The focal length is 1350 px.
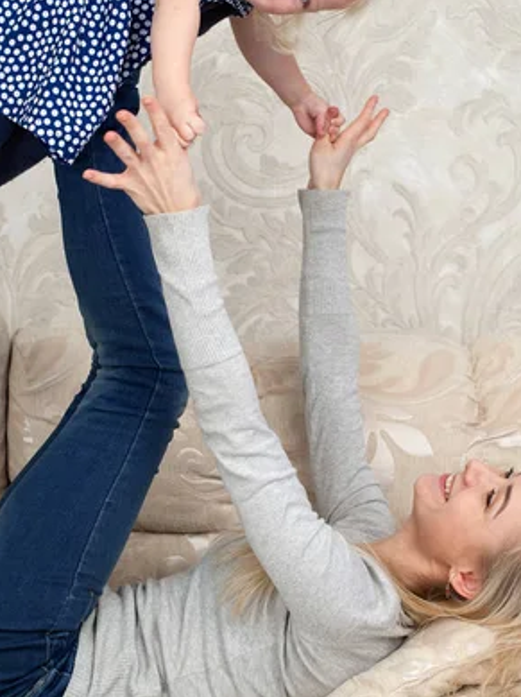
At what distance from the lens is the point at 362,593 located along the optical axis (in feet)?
5.28

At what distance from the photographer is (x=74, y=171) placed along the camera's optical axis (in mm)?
1762

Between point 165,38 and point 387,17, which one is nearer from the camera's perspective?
point 165,38

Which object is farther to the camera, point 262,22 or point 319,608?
point 262,22

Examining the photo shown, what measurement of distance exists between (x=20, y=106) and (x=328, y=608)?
738mm

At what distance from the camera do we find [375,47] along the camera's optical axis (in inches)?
96.5

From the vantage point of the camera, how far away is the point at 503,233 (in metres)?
2.49

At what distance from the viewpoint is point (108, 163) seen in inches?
69.7

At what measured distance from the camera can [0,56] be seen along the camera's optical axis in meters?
1.73

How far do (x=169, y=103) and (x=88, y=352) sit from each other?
2.29 ft

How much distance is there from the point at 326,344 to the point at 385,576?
45cm

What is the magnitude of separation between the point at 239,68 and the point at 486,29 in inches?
17.9

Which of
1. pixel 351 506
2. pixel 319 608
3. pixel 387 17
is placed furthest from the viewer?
pixel 387 17

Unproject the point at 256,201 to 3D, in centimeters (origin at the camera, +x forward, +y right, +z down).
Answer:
(249, -1, -27)

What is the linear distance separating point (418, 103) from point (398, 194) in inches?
6.7

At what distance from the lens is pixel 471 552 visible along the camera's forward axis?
1.69 metres

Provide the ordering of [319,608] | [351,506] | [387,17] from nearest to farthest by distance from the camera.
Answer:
[319,608] < [351,506] < [387,17]

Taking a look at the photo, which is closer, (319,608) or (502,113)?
(319,608)

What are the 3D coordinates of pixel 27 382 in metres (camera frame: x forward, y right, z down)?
(2.18, -0.38, 0.05)

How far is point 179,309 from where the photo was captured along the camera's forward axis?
1.56 meters

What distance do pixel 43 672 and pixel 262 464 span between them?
0.41 metres

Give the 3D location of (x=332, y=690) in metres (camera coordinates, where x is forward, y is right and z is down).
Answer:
(1.67, 0.09, 0.42)

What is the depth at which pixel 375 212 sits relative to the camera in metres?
2.49
